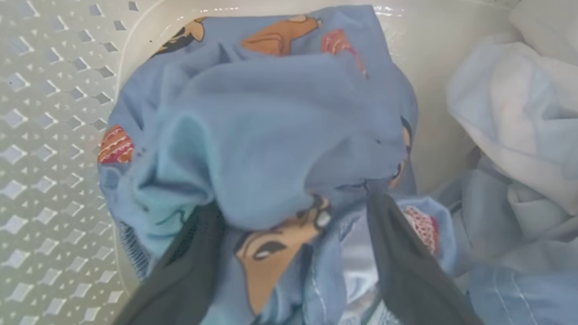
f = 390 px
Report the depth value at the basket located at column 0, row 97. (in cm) about 12 cm
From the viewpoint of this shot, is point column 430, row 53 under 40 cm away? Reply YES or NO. YES
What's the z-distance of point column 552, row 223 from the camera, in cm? about 13 cm
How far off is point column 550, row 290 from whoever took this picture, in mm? about 108 mm
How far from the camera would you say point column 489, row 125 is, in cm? about 14 cm
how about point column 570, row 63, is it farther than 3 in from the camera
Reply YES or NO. YES
